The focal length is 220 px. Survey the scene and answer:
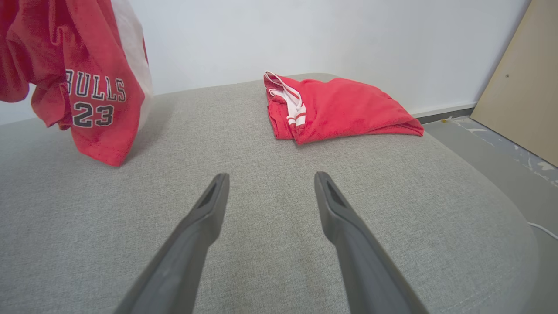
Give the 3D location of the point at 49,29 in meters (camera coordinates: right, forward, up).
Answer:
(-0.201, 0.171, 0.124)

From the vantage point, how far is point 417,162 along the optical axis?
25.1cm

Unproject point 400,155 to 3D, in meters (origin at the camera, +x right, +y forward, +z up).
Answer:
(0.145, 0.258, 0.021)

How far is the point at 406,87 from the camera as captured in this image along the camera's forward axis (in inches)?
30.57

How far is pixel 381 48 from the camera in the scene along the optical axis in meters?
0.664

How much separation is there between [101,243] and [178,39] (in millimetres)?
523

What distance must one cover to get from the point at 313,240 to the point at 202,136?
0.196 metres

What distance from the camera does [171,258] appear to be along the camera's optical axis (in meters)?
0.064

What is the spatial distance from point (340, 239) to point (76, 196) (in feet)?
0.882

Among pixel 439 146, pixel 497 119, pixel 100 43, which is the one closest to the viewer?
pixel 100 43

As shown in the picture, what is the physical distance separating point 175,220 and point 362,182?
190mm

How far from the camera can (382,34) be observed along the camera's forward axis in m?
0.638

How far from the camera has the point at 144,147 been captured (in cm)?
26.8

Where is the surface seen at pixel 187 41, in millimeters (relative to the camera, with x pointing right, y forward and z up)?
(-231, 523, 327)

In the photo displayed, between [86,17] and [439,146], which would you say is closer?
[86,17]

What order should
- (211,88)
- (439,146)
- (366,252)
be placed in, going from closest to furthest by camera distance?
(366,252), (439,146), (211,88)

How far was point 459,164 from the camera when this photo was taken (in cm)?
25.4

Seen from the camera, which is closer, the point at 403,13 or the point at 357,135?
the point at 357,135

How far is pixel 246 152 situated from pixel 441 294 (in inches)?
8.89

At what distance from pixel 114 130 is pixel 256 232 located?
19.8cm

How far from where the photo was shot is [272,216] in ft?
0.656

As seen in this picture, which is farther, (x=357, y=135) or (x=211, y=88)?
(x=211, y=88)

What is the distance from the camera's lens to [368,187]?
223mm
